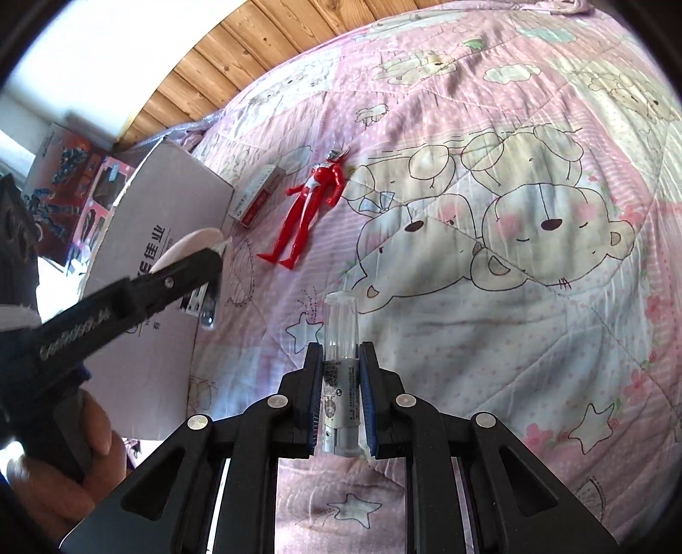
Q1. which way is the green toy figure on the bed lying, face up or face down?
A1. the toy figure on the bed is actually red, not green, and it looks to be lying face up.

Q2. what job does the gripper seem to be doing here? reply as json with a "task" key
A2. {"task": "picking up a clear tube-shaped item from the bed, maybe to put it in the box"}

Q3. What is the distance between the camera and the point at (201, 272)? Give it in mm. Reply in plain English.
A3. Maybe 130 mm.

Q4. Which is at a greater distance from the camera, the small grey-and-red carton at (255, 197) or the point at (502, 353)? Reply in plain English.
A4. I'd go with the small grey-and-red carton at (255, 197).

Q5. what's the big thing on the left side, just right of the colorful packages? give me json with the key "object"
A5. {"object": "cardboard box"}

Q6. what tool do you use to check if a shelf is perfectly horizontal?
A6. a spirit level

